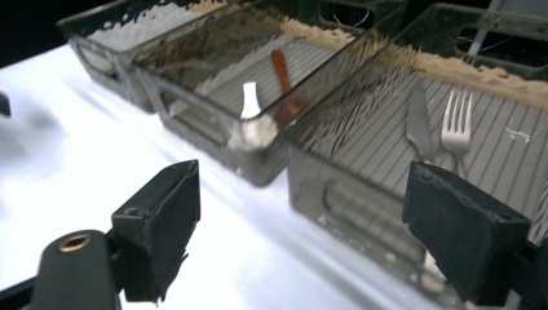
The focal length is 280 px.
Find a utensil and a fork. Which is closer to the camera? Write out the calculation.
Utensil: at (294, 106), depth ≈ 21.5 cm
Fork: at (458, 127), depth ≈ 26.8 cm
Compare the depths: 21.5 < 26.8
Closer to the camera: utensil
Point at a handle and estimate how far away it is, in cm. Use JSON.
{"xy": [278, 58], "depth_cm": 37.9}
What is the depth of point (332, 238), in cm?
20.4
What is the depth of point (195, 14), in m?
0.479
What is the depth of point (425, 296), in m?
0.172
